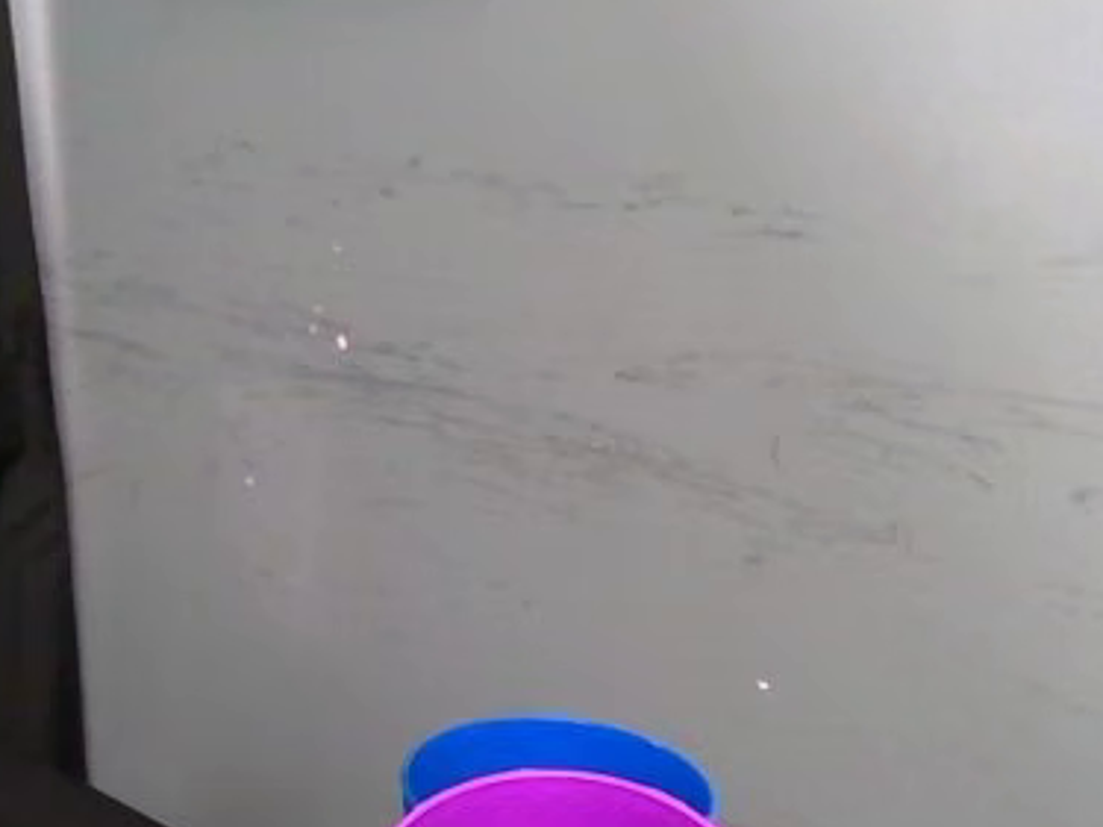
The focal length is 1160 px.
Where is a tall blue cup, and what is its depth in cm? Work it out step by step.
Location: (457, 754)
Endpoints: (407, 762), (695, 767)
Span in pixels = √((695 - 407)² + (767 - 762)²) = 288 px
Physical span ≈ 6.2 cm
Distance from the camera = focal length × physical span / span in pixels = 1160 × 6.2 / 288 = 25.0 cm
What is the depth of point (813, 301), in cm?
57.6
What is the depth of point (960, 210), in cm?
52.5
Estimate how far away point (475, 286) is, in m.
0.696
